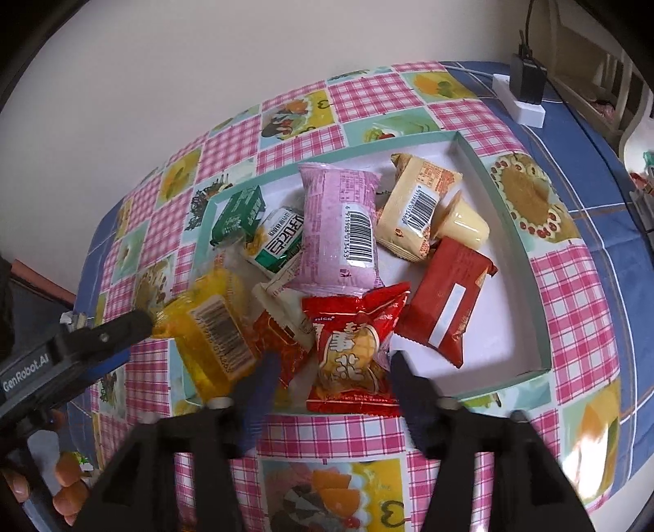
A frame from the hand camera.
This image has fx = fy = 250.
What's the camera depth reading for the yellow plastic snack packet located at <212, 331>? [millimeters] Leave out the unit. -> 134
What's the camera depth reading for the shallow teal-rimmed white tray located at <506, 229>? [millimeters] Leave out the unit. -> 160
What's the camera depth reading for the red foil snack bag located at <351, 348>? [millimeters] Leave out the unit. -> 125
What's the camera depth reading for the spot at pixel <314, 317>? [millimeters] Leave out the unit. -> 151
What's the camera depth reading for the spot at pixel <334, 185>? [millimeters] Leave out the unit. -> 157
